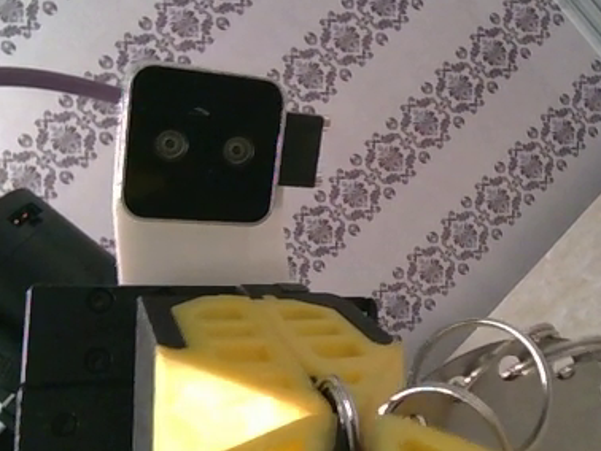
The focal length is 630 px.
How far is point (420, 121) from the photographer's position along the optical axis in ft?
2.399

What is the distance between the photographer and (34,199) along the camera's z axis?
247 millimetres

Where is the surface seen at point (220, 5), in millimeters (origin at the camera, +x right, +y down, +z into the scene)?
(-88, -243, 693)

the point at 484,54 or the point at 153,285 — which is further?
the point at 484,54

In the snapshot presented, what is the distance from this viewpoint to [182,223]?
0.176 meters

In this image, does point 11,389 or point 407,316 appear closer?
point 11,389

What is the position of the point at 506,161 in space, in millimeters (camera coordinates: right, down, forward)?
(252, -79, 747)

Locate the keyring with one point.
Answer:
(547, 391)

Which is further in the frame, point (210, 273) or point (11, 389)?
point (11, 389)

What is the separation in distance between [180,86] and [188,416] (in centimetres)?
9.1

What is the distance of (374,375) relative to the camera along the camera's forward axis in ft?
0.379

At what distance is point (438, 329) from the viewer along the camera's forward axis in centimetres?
75.9

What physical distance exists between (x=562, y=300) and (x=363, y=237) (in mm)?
235

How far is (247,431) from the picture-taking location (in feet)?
0.342

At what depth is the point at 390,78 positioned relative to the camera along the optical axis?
722 mm

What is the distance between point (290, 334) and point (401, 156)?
0.620 metres

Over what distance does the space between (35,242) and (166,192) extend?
0.282 ft

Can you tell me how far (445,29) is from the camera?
722mm
